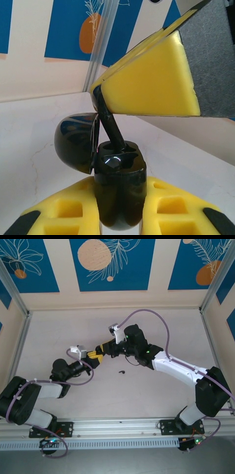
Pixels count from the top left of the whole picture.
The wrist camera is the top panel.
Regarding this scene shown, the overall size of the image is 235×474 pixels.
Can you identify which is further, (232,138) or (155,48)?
(232,138)

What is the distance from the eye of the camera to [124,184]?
0.223 feet

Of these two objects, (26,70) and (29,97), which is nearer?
(26,70)

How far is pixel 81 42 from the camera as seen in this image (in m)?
0.751

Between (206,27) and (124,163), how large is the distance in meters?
0.064

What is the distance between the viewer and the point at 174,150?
0.595 metres

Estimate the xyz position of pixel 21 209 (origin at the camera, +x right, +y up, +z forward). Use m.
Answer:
(-0.136, -0.130, 0.271)

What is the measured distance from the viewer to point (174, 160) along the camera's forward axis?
539 mm

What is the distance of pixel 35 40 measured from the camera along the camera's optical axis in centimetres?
57.9

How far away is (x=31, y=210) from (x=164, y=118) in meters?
0.737

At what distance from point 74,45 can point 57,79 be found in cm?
14.3

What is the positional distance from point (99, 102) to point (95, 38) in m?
0.801

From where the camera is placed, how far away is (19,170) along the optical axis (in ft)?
1.095

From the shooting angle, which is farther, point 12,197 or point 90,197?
point 12,197

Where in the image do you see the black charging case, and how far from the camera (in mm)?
(120, 164), 77 mm

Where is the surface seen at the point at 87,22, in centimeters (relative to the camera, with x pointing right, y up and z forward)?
(-11.6, 36.1, 72.9)

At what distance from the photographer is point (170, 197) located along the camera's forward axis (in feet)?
0.231

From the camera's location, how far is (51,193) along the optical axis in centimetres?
31.4
